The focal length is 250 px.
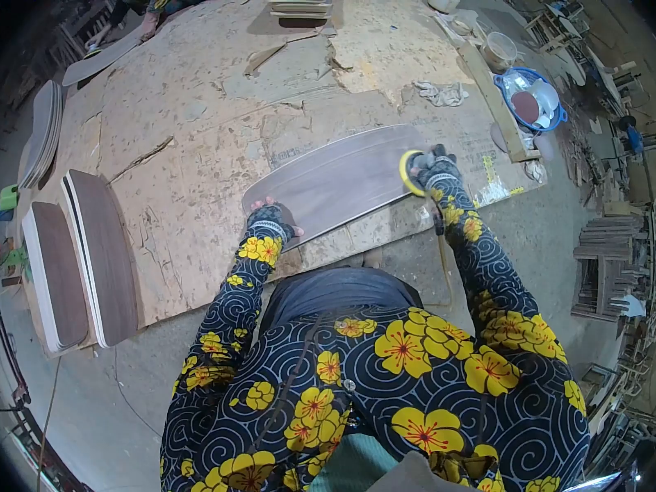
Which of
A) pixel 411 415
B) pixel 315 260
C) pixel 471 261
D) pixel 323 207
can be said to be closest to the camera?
pixel 411 415

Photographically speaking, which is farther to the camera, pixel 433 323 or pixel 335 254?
pixel 335 254

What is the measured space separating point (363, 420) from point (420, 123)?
0.73 m

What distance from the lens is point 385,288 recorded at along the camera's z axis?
425 millimetres

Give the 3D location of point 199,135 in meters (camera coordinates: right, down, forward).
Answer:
(-0.354, -0.306, 0.578)

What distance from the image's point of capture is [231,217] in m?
0.60

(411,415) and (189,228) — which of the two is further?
(189,228)

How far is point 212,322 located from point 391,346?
0.907 ft

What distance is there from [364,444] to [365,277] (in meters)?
0.30

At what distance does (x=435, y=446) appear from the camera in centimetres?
13.6

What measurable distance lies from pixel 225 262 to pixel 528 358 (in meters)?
0.64

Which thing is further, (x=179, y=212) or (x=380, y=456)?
(x=179, y=212)

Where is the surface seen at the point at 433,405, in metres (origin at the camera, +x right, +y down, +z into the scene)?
(0.089, 0.135, 0.169)

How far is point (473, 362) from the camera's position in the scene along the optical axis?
19.1cm

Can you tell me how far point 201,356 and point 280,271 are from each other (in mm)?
327

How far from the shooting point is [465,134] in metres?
0.65

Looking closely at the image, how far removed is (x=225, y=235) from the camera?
600mm

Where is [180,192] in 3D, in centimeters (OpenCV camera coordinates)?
(-39.4, -14.7, 57.9)

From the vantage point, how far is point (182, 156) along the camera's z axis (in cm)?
57.7

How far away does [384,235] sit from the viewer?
627 millimetres

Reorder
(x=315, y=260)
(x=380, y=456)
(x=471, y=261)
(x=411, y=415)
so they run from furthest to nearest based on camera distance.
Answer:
(x=315, y=260)
(x=471, y=261)
(x=411, y=415)
(x=380, y=456)

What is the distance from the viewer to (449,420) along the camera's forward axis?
151mm

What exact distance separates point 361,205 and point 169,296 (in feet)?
1.82
